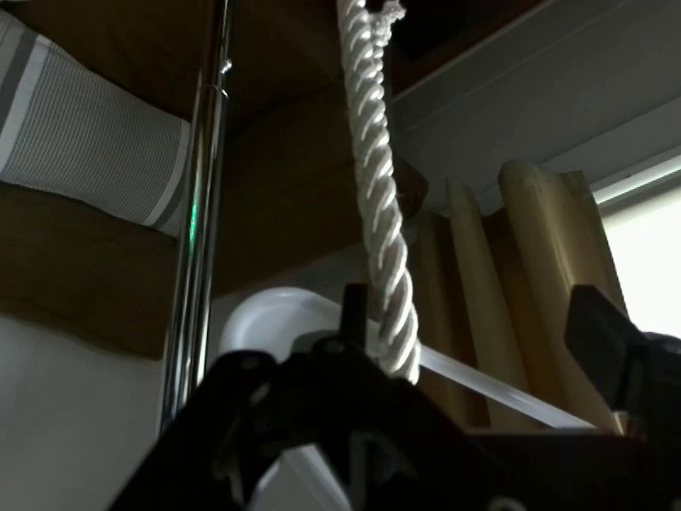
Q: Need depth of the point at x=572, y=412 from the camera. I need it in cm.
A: 90.2
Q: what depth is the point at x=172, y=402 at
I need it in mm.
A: 303
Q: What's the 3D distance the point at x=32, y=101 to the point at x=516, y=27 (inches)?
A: 53.4
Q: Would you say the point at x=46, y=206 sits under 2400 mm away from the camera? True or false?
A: true
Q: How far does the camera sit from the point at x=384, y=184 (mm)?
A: 175
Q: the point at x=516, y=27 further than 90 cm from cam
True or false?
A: true
